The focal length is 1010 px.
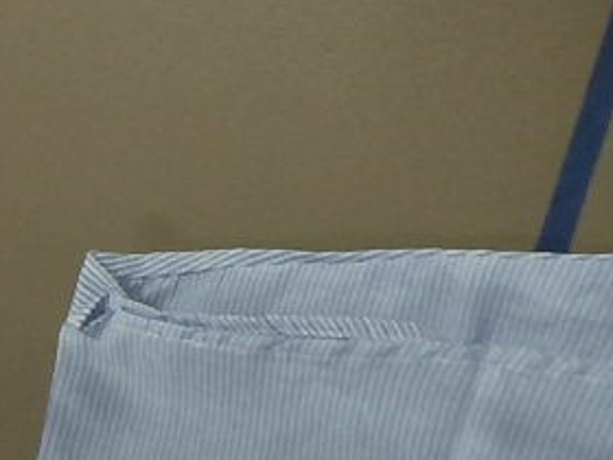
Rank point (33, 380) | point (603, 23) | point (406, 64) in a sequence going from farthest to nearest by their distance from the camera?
point (33, 380) → point (406, 64) → point (603, 23)

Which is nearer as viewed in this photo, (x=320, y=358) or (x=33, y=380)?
(x=320, y=358)

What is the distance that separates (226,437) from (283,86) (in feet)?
0.39

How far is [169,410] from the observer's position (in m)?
0.35

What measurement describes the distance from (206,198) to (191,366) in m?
0.06

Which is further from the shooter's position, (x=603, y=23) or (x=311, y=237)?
(x=311, y=237)

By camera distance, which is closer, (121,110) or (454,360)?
(454,360)

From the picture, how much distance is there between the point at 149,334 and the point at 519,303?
12.8 centimetres

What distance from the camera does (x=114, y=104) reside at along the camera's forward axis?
36.6cm

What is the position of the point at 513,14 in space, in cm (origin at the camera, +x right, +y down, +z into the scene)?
(6.5, -6.8, 31.3)

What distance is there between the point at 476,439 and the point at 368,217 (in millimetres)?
77

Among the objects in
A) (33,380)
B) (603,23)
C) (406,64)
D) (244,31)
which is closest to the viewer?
(603,23)

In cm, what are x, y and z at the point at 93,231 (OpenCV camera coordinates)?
(-7.6, 0.0, 36.6)

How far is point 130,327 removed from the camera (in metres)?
0.36

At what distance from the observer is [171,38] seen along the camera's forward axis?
358mm

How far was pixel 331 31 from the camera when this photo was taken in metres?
0.34

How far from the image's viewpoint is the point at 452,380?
31.3 centimetres

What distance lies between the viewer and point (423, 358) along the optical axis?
0.32 metres

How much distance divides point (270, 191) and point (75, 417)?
106 mm

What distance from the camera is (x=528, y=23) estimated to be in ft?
1.02

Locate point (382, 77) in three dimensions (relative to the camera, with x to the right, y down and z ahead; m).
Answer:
(0.025, -0.050, 0.327)

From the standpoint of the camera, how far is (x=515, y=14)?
313mm
